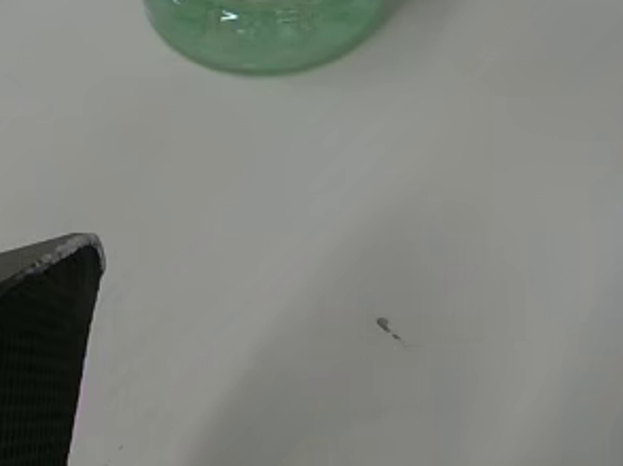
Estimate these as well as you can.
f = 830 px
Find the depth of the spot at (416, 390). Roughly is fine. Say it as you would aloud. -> Fifteen centimetres
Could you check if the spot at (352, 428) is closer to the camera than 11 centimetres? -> No
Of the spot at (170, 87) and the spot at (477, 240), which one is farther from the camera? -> The spot at (170, 87)
